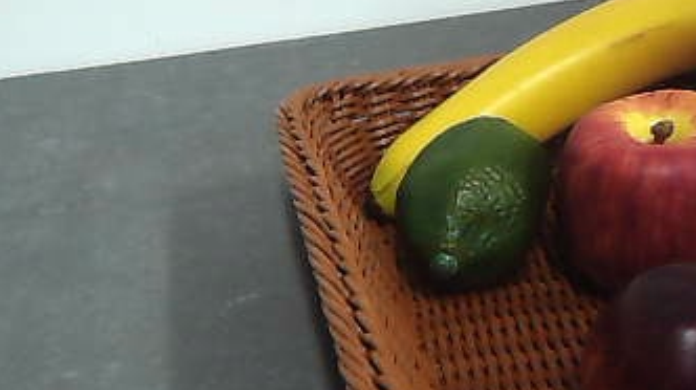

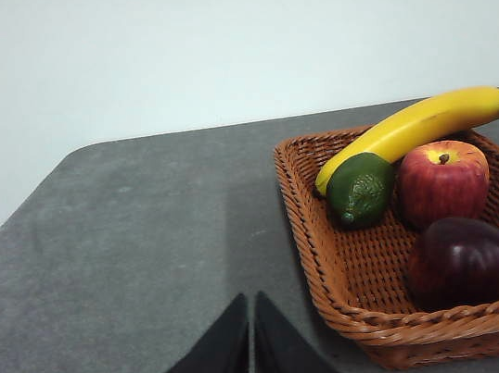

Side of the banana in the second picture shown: right.
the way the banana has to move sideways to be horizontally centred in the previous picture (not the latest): left.
